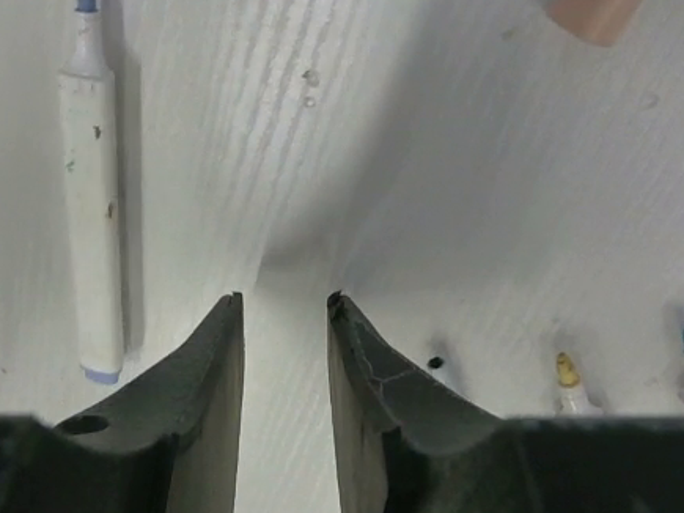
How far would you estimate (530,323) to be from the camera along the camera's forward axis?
0.483 ft

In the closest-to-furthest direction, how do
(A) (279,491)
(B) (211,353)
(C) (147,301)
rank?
(B) (211,353), (C) (147,301), (A) (279,491)

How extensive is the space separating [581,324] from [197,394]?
0.311 feet

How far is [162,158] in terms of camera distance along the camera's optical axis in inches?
5.73

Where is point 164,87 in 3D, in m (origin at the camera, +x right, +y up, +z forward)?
(-0.041, 0.039, 0.136)

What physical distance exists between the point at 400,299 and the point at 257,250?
1.47 inches

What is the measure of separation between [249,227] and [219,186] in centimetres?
1.2

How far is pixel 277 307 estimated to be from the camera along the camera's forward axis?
16.0 cm

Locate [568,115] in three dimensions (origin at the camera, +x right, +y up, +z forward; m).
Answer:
(0.044, 0.027, 0.122)

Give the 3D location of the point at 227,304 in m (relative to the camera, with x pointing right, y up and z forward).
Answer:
(-0.025, -0.010, 0.133)

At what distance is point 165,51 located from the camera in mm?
132

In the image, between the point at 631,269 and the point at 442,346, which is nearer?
the point at 631,269

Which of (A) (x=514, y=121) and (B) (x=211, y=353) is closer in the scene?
(B) (x=211, y=353)

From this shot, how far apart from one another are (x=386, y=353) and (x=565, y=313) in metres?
0.058

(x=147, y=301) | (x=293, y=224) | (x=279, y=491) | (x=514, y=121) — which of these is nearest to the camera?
(x=514, y=121)

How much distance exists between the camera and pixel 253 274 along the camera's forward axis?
157 millimetres

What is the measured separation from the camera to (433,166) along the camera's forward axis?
13.3cm

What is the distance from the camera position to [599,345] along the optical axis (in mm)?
146

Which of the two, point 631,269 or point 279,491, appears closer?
point 631,269

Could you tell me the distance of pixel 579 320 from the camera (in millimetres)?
144

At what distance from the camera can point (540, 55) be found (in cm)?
11.8

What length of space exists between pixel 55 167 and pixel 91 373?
0.065m

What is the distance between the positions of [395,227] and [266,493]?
108 millimetres
